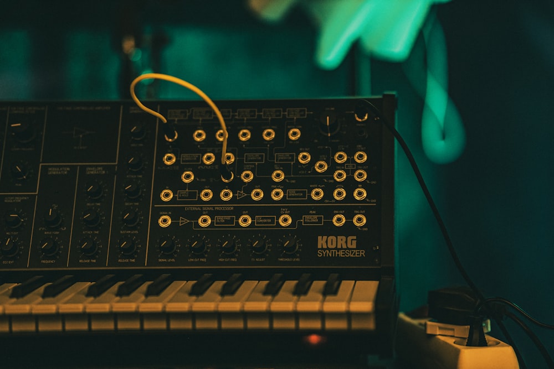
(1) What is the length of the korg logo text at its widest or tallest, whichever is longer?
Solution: 0.028 m
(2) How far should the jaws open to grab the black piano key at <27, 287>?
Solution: 0.009 m
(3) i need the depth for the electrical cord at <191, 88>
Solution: 0.636 m
